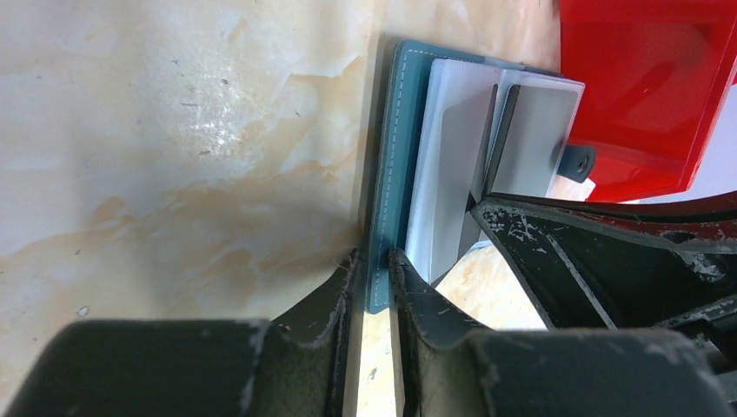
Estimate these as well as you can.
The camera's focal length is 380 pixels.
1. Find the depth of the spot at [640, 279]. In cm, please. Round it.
14
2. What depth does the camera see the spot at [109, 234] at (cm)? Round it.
9
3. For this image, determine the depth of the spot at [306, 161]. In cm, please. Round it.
12
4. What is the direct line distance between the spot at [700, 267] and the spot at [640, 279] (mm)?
19
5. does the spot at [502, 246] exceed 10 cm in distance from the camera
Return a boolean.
True
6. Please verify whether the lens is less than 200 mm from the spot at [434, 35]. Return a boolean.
True
